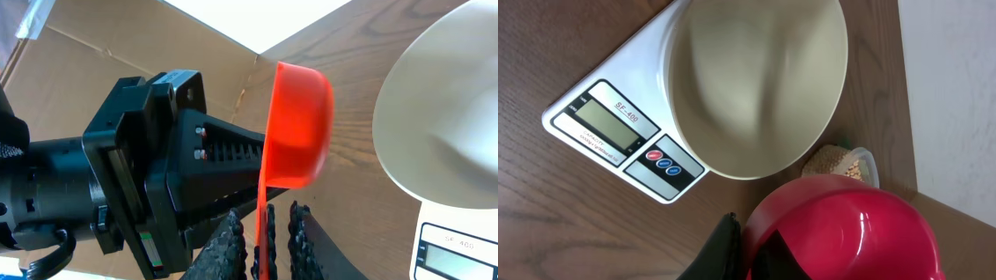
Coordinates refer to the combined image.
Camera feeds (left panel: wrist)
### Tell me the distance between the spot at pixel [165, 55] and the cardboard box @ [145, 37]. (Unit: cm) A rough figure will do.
7 centimetres.

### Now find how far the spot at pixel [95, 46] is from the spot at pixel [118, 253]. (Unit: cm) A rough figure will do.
58 centimetres.

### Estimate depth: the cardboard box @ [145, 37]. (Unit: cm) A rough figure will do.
84 centimetres.

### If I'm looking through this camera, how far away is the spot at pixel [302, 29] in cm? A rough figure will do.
74 centimetres.

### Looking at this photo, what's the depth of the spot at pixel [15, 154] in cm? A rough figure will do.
14 centimetres.

